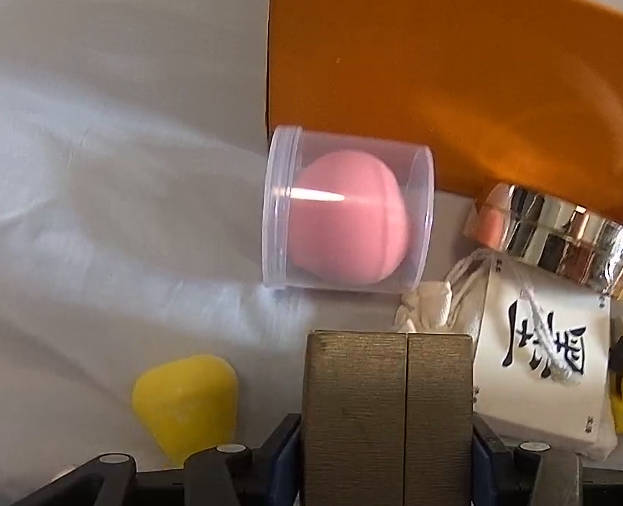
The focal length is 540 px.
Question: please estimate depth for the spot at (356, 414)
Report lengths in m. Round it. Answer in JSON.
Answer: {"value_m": 0.12}

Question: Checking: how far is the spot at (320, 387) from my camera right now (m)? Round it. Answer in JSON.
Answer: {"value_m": 0.13}

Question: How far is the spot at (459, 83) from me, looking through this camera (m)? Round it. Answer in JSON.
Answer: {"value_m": 0.18}

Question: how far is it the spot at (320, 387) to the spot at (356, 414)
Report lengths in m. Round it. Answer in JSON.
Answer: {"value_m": 0.01}

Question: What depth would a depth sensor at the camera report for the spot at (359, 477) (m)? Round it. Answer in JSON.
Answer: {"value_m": 0.12}

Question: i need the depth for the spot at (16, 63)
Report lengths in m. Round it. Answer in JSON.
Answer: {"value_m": 0.27}

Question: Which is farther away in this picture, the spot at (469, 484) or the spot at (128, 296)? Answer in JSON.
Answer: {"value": "spot at (128, 296)"}

